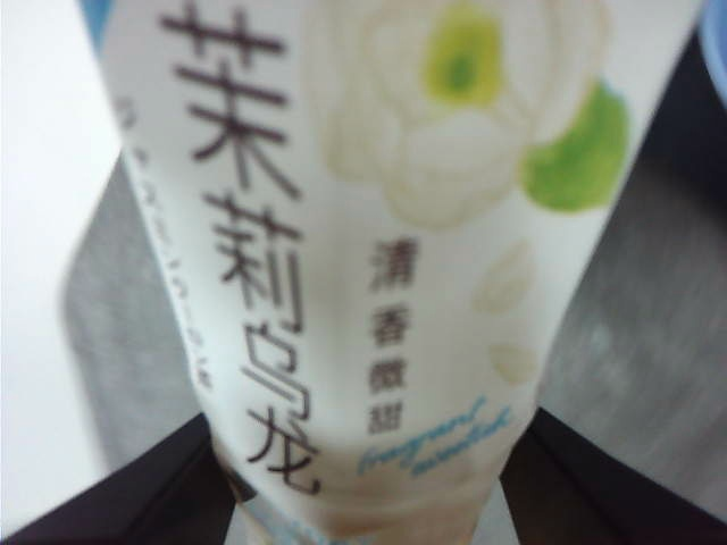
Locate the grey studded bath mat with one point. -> Grey studded bath mat not visible
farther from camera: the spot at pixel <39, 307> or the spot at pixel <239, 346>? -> spot at pixel <39, 307>
